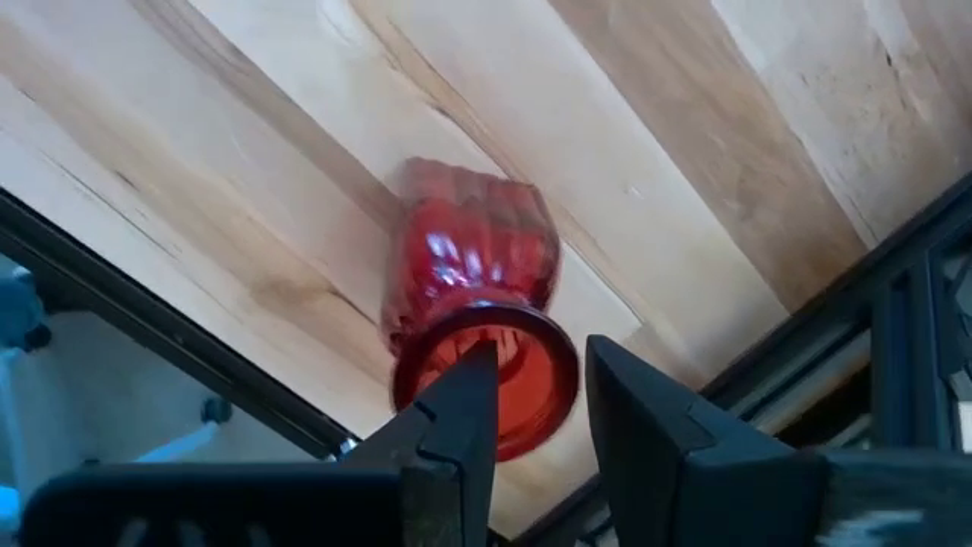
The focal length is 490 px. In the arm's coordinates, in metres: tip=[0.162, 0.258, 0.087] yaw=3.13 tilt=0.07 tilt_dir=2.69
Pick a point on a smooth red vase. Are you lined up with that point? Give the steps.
Smooth red vase: pixel (474, 265)
Where the gripper would land: (543, 357)
Gap right in the picture ≈ -0.014 m
Gap up in the picture ≈ 0.013 m
Picture right, in the arm's axes = (cos(yaw), sin(yaw)) = (cos(3.13), sin(3.13)) = (-1.000, 0.012)
Picture up, in the arm's axes = (-sin(yaw), cos(yaw)) = (-0.012, -1.000)
Move = gap right · picture right + gap up · picture up = -0.014 · (-1.000, 0.012) + 0.013 · (-0.012, -1.000) = (0.014, -0.013) m
Goal = tip + move = (0.162, 0.258) + (0.014, -0.013) = (0.176, 0.245) m
Distance to move = √(0.014² + (-0.013)²) = 0.019 m
Lined up (within 0.02 m)? 0.019 < 0.02, so yes
